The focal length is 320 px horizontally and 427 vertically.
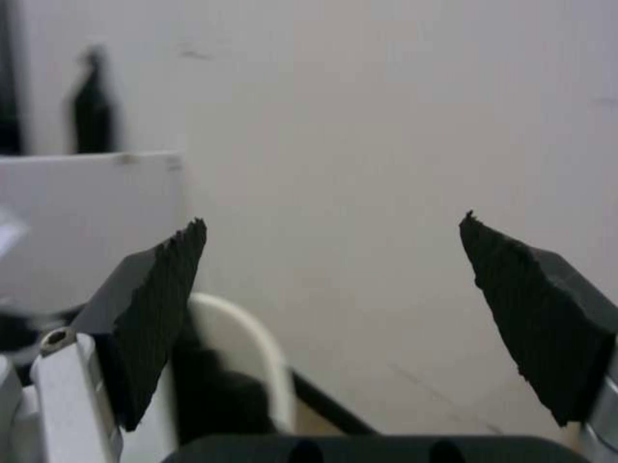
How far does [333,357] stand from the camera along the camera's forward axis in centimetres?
82.6

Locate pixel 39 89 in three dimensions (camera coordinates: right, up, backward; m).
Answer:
(-1.267, 0.514, -1.461)

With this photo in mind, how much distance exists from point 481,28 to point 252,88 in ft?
1.783

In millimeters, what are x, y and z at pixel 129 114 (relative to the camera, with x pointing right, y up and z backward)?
(-656, 331, -1133)

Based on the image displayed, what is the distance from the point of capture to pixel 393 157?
674 mm

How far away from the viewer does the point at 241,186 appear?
905 mm

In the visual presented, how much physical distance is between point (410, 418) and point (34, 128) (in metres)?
1.932

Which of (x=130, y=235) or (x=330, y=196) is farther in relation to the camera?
(x=130, y=235)

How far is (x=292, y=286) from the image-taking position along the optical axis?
0.861 m

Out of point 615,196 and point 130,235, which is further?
point 130,235

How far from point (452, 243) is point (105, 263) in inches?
34.64

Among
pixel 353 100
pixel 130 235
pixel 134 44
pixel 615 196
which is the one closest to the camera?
pixel 615 196

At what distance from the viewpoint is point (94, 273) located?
0.837 metres

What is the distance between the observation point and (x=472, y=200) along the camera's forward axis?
0.607 m

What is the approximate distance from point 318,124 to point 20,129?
5.789 ft

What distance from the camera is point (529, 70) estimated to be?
1.753 ft

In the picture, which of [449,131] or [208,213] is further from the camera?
[208,213]

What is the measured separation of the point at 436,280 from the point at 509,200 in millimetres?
179

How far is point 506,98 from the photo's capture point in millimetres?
557

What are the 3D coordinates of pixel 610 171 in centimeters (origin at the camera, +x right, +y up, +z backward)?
(48.2, 7.7, -50.0)

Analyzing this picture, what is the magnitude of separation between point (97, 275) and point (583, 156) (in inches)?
43.03

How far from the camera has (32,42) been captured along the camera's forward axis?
143.9 centimetres

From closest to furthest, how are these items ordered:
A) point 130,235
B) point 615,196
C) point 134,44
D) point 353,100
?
point 615,196 → point 353,100 → point 130,235 → point 134,44
